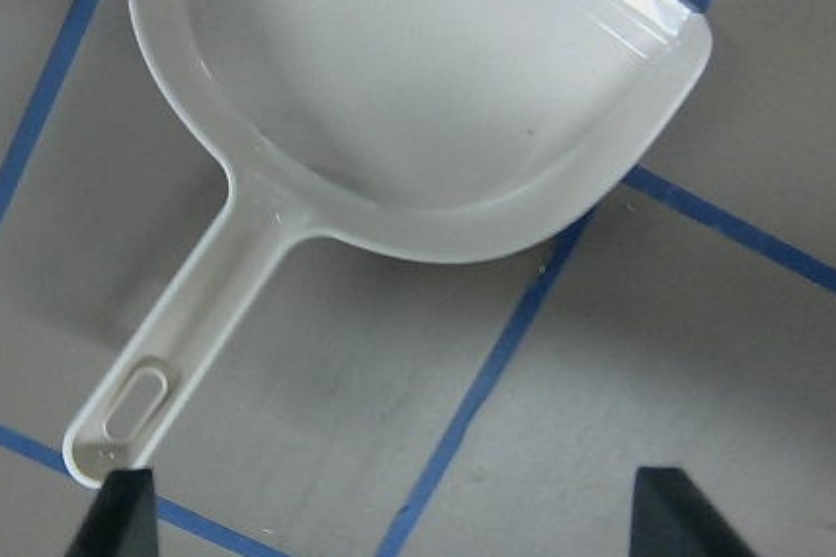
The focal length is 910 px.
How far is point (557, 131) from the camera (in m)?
0.339
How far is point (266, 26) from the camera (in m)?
0.335
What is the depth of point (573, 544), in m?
0.379
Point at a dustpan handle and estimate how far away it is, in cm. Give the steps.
Location: (168, 352)
Edge pixels: (81, 482), (277, 200)
Size in pixels = √((277 - 81)² + (482 - 200)²) = 343 px
Physical size ≈ 13.7 cm
Depth = focal length · physical size / size in pixels = 910 · 13.7 / 343 = 36.3 cm
